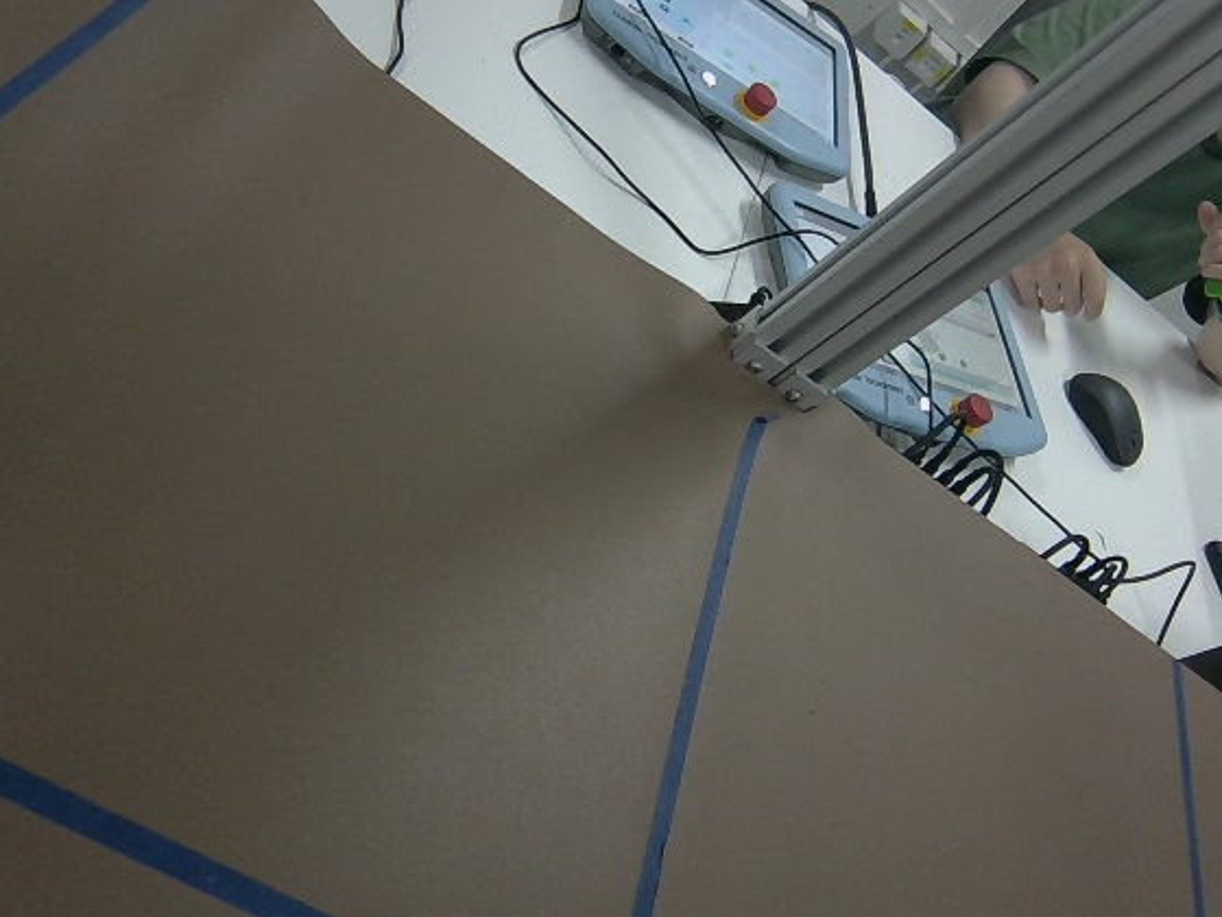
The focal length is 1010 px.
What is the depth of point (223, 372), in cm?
43.0
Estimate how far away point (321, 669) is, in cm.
39.5
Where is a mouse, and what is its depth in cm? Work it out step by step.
Location: (1103, 402)
Endpoints: (1082, 374), (1139, 455)
Apparent size = √((1139 - 1082)² + (455 - 374)²) = 99 px
True size ≈ 10.2 cm
Distance = focal length × true size / apparent size = 1010 × 10.2 / 99 = 104.1 cm
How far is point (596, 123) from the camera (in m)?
0.837
